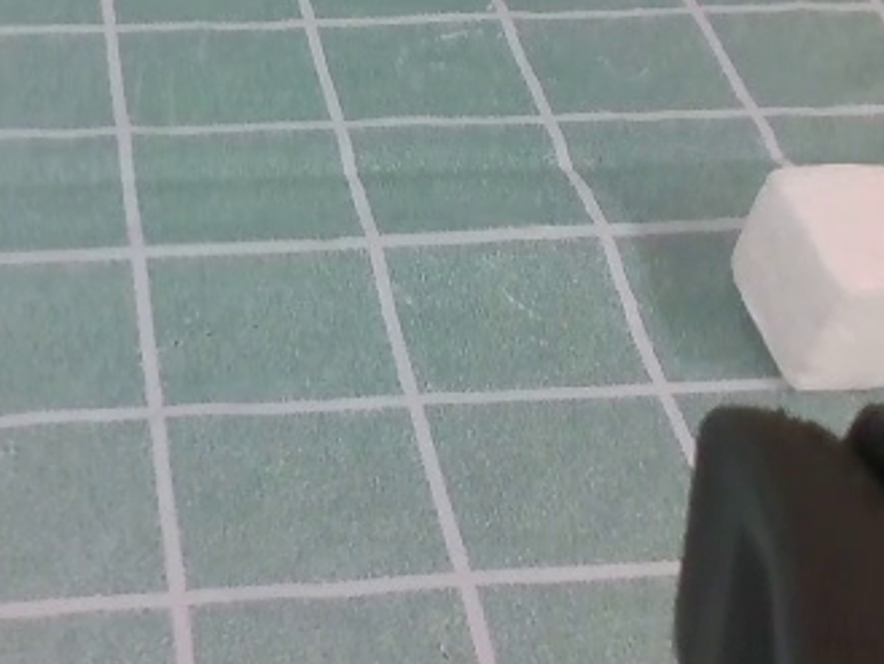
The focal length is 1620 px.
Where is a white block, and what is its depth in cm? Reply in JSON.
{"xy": [863, 275], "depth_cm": 29.1}
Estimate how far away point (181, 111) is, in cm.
36.0
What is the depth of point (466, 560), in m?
0.274
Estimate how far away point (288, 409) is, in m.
0.297
